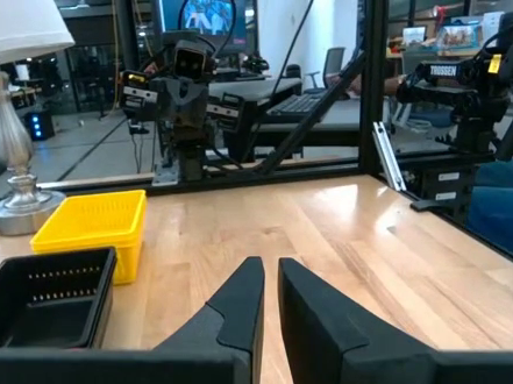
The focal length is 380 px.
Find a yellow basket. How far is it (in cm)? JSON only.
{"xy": [95, 220], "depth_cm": 54.3}
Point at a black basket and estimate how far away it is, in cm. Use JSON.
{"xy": [41, 303], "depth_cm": 39.7}
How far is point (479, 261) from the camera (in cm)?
44.6
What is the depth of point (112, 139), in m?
5.275
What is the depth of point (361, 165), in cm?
79.2
